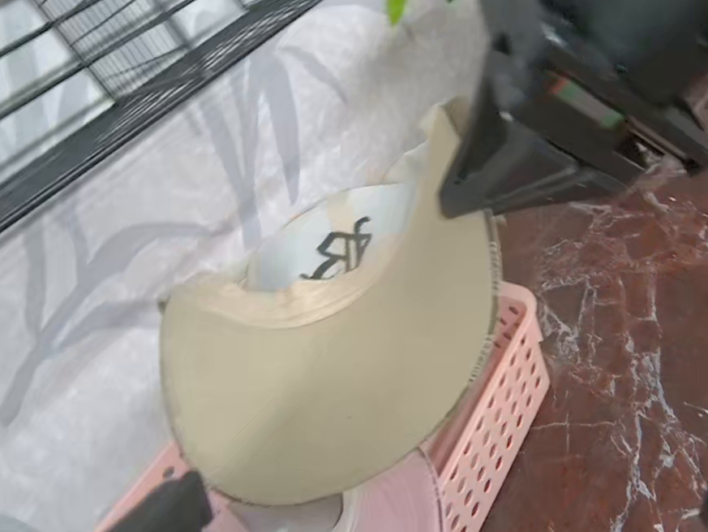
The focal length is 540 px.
Question: Using depth, how far is point (172, 310) from point (449, 310)?
1: 31 centimeters
2: 16 centimeters
Answer: 2

Question: Using depth, how far is point (542, 360) from point (233, 233)?
1: 32 centimeters
2: 14 centimeters
Answer: 1

Question: Using depth, how far is point (259, 149) from point (20, 406)?
1: 13 centimeters
2: 27 centimeters
3: 6 centimeters
Answer: 2

Question: Point (233, 233) is how far from the camera?
1: 38 centimeters
2: 82 centimeters
3: 26 centimeters
4: 56 centimeters
Answer: 4

Question: Which of point (20, 406) or point (542, 360) is the shorter distance from the camera?
1: point (542, 360)
2: point (20, 406)
Answer: 1

Question: how far away is point (449, 310) from the camera in this shot
1: 10 centimeters
2: 6 centimeters
3: 15 centimeters
4: 24 centimeters
Answer: 4

Question: how far away is point (259, 149) from the camera in this shot
1: 56 centimeters
2: 102 centimeters
Answer: 1

Question: In this picture, how far from the camera is point (172, 310)?
1: 32 centimeters
2: 45 centimeters
Answer: 1

